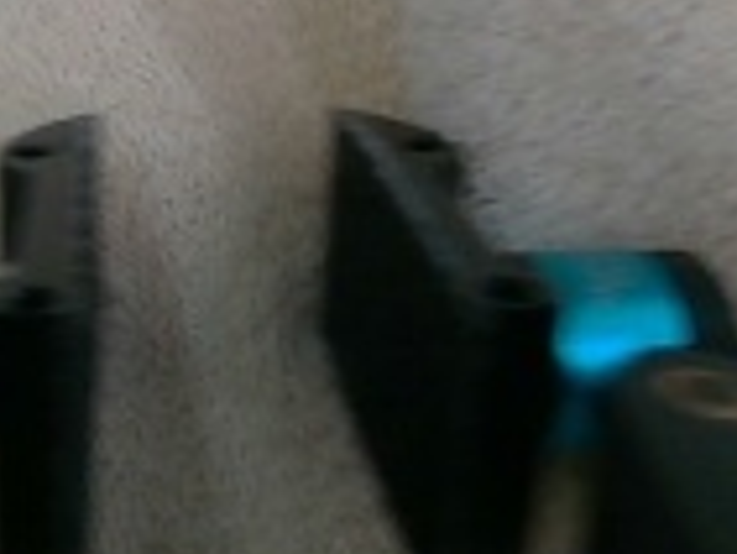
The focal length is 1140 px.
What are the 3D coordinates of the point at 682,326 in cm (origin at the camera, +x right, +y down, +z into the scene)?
(2.0, 0.3, 8.5)

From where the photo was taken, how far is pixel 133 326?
11.6 centimetres

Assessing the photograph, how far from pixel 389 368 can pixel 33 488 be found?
30mm

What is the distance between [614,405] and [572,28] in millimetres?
51

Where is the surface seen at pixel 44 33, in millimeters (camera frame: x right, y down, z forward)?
(-40, -30, 134)

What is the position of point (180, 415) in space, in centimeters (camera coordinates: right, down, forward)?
(-1.9, 1.4, 11.3)

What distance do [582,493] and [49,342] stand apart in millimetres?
36

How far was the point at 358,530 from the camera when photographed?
4.38 inches

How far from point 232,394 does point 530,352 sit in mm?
42

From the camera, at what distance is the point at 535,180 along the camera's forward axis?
112mm

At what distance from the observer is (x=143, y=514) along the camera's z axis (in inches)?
4.28

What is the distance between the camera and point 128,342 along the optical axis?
0.378 feet

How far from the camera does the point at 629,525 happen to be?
72mm

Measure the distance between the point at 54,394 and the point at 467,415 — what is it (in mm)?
28

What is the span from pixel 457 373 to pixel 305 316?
4.2 centimetres

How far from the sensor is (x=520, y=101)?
0.117m

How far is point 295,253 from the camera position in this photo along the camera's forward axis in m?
0.125

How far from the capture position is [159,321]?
117 mm
